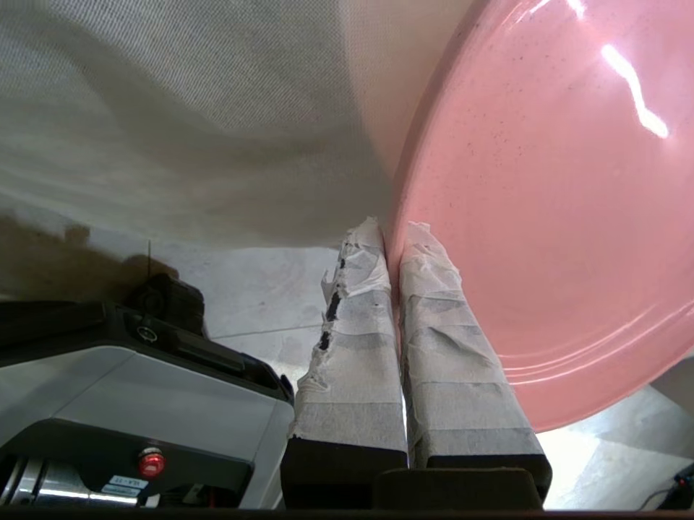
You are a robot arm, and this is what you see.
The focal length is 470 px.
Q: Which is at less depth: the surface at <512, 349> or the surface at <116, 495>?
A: the surface at <512, 349>
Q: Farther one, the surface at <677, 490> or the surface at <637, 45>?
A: the surface at <677, 490>
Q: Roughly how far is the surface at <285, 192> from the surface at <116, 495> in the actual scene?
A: 478 mm
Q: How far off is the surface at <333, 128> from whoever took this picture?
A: 151 mm
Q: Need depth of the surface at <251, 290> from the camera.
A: 742 mm
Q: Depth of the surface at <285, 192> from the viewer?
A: 187 mm
